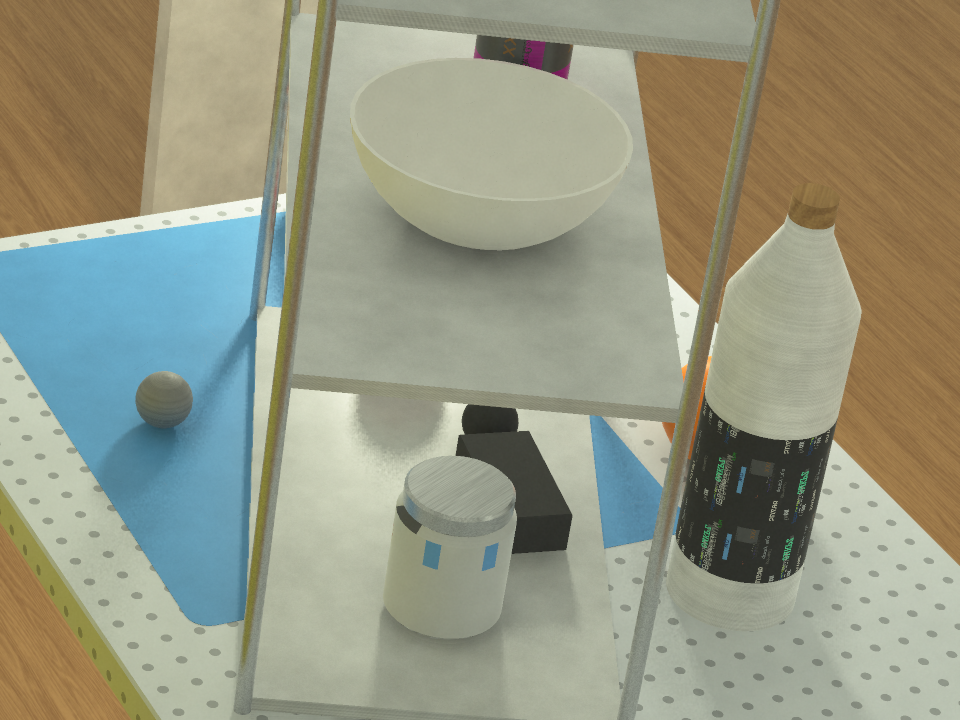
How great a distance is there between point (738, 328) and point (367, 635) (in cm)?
30.9

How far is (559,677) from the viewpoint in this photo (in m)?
2.161

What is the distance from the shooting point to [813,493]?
7.236 ft

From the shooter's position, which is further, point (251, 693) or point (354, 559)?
point (354, 559)

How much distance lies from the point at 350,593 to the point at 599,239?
28.5 centimetres

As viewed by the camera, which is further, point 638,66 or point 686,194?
point 638,66

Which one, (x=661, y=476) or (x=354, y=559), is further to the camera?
(x=661, y=476)

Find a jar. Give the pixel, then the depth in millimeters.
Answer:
[450, 548], 2131 millimeters

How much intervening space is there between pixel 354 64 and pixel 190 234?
322 millimetres

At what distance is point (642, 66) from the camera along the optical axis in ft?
15.447

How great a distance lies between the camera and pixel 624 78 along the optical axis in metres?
2.334

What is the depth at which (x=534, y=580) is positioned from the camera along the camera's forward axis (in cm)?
224.5

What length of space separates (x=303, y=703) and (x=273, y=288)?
0.496 meters

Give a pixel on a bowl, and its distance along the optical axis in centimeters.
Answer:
[488, 150], 219.3 centimeters

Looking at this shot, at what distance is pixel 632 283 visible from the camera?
210.8 centimetres

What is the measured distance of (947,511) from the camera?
3.889 m

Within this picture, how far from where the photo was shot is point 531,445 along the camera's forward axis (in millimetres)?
2323

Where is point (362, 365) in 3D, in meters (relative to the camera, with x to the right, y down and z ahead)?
(-0.069, 0.003, 1.990)

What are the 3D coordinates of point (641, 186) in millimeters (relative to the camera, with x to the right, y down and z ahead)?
(106, -113, 2212)
